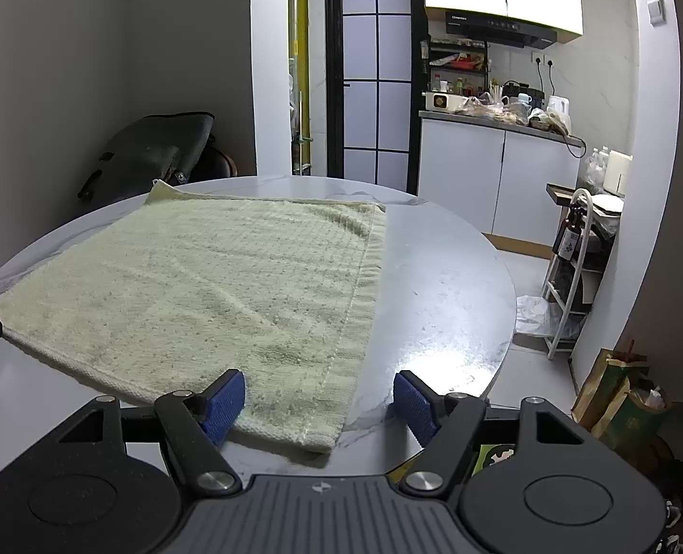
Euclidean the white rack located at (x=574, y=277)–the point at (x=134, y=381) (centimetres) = 129.4
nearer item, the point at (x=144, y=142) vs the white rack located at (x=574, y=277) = point at (x=144, y=142)
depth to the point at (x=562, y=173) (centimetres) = 168.4
